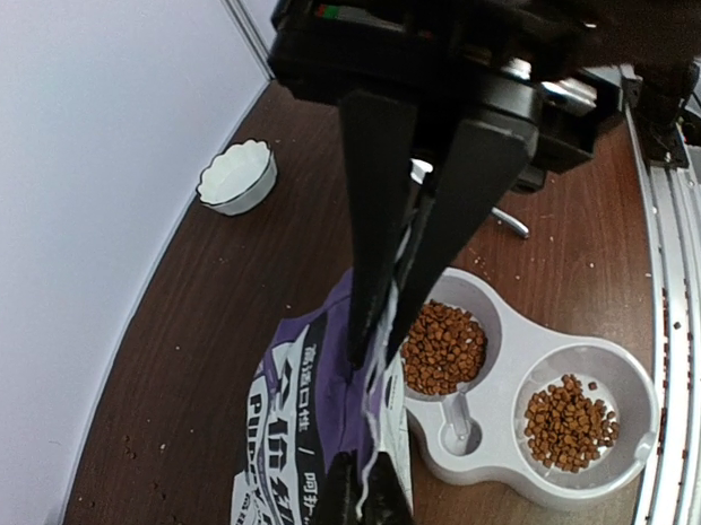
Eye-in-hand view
How much farther from the viewer is pixel <200, 20> than pixel <628, 314>?
=> ~301 mm
From where the camera stands, is pixel <564, 134> or pixel <614, 183> closer?
=> pixel <564, 134>
Who is nearer to the camera, pixel <166, 165> or pixel <492, 302>?
=> pixel <492, 302>
How far is pixel <478, 267> from where the picture was taken?
=> ~402 mm
